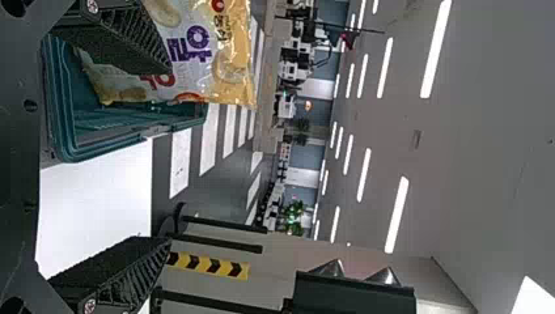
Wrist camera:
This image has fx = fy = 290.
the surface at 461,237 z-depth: 2.64 m
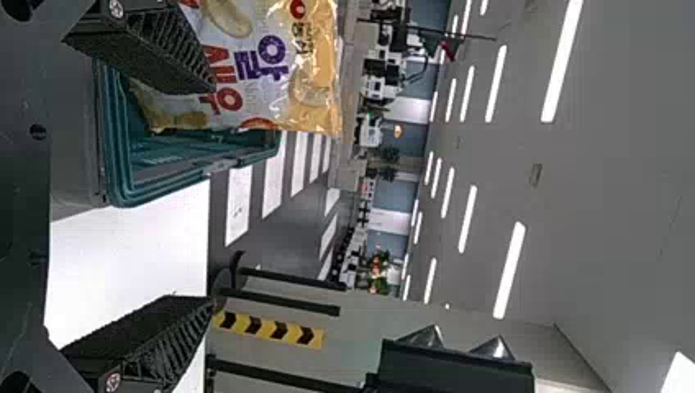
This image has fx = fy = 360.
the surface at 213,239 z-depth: 2.36 m
